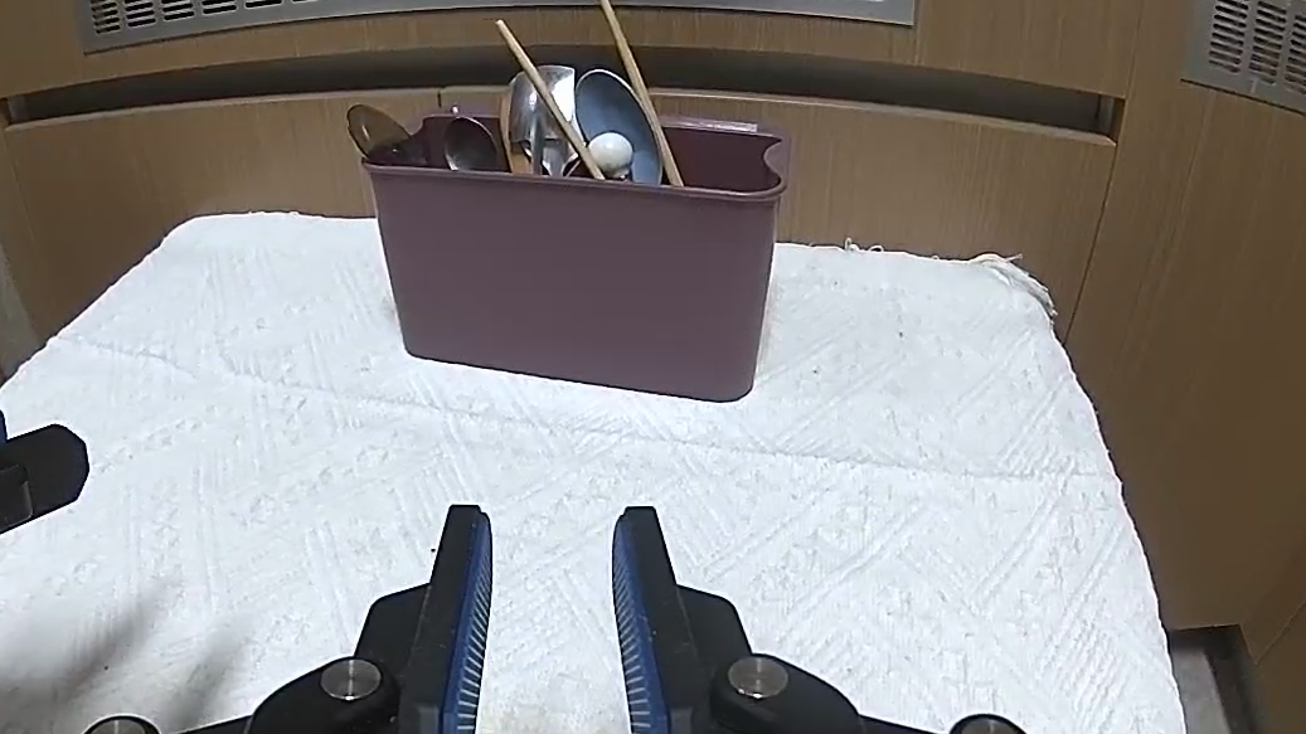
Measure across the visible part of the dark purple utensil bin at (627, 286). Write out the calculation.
Actual size ~ 17.9 cm
Edge pixels: (377, 222), (769, 270)
Size in the image = sqrt((769 - 377)**2 + (270 - 222)**2) = 395 px
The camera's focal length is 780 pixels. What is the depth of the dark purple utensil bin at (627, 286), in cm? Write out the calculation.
Distance = focal length * actual size / size in the image = 780 * 17.9 / 395 = 35.3 cm
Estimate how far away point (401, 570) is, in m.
0.278
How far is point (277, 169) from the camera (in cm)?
53.8
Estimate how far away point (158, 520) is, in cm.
30.0
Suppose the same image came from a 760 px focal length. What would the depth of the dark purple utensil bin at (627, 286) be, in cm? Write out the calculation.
Distance = focal length * actual size / size in the image = 760 * 17.9 / 395 = 34.4 cm
